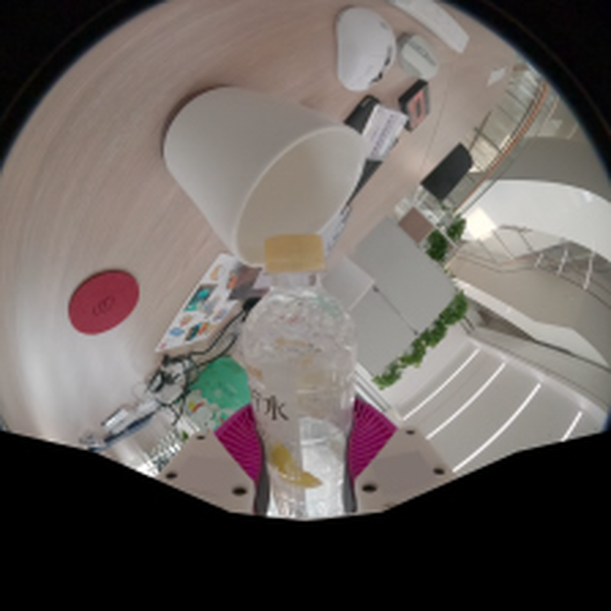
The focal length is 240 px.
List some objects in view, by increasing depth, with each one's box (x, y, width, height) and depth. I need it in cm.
- white cup: [164, 87, 202, 180]; 7.5 cm
- green round object: [188, 357, 63, 69]; 62.5 cm
- green plant: [447, 218, 19, 25]; 259.5 cm
- green plant: [426, 229, 24, 33]; 276.9 cm

